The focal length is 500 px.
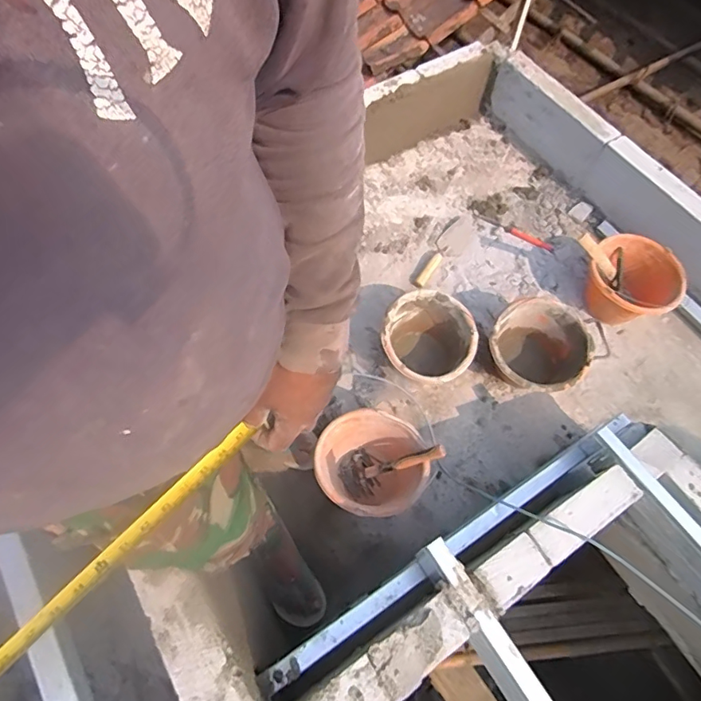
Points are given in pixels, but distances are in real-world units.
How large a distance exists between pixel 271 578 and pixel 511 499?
571mm

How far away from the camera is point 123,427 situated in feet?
0.823

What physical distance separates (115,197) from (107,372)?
8.6 cm

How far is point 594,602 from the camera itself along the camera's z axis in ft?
7.620

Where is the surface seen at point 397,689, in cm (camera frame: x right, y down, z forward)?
(6.8, 48.5, 71.1)

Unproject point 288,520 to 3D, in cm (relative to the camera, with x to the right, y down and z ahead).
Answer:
(-16.0, 43.9, 128.3)

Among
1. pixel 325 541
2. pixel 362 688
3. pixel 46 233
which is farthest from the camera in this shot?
pixel 325 541

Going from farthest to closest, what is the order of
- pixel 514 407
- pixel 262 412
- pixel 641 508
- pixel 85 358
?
pixel 514 407
pixel 641 508
pixel 262 412
pixel 85 358

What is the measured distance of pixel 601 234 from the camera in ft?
5.457

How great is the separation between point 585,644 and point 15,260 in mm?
2762

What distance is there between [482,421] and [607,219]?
2.839 ft

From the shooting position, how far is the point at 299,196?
15.13 inches

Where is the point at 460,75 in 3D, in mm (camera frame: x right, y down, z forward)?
(402, -1003, 1810)

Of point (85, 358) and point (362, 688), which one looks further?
point (362, 688)

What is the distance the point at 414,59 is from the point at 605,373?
1697 millimetres

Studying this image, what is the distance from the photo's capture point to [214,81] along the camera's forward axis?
18.4 centimetres

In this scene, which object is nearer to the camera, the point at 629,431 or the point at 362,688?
the point at 362,688

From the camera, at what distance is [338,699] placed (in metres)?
0.686

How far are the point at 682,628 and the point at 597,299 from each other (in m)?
0.904

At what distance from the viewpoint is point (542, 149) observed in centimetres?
177.0

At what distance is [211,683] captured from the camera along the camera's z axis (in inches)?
26.51

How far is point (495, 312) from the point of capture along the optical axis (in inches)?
60.07
